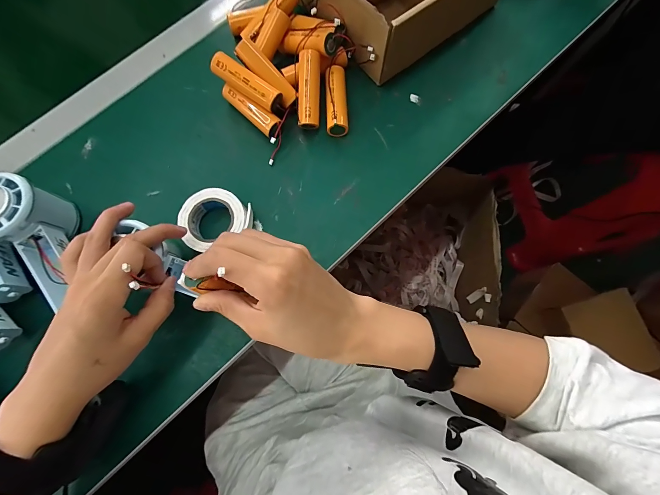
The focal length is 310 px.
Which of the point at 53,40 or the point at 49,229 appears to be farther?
the point at 53,40

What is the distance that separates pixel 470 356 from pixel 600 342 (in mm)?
776

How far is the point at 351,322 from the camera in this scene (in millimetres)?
206

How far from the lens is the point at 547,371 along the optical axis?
8.86 inches

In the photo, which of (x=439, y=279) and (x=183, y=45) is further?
(x=439, y=279)

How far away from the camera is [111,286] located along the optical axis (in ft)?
0.648

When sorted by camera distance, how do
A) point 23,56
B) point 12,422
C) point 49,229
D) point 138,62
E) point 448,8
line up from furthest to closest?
point 23,56 > point 138,62 > point 448,8 > point 49,229 > point 12,422

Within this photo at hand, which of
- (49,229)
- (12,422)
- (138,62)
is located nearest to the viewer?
(12,422)

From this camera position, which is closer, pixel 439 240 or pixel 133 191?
pixel 133 191

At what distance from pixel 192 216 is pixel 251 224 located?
55 millimetres

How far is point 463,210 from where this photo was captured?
0.925 m

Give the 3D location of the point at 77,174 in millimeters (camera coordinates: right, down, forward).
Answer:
(-261, -76, 324)

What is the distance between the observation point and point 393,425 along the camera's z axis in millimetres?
314

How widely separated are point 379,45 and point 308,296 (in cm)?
26.2

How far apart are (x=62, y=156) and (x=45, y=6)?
0.759m

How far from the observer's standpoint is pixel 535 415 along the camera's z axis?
0.229 meters

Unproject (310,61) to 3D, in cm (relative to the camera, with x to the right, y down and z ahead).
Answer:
(-1.9, -18.7, 31.4)

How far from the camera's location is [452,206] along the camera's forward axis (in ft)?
3.045

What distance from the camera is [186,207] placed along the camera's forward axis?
0.960 ft

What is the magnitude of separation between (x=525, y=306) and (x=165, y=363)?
87.9 centimetres

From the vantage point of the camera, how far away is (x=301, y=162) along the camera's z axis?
0.326m

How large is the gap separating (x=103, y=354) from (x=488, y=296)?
71.2cm

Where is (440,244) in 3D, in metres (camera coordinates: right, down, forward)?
(0.313, -0.008, 0.887)
